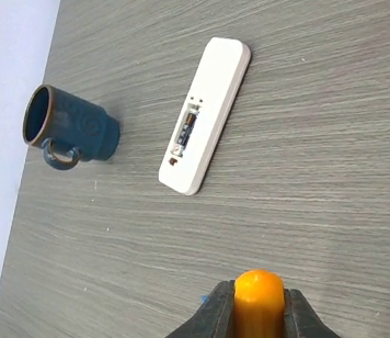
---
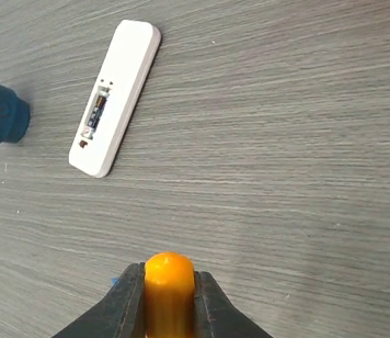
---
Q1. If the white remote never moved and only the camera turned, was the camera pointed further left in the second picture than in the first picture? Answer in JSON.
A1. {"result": "no"}

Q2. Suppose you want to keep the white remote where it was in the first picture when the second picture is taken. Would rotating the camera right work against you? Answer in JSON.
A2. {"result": "yes"}

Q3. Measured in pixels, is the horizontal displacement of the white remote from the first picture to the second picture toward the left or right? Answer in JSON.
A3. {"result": "left"}

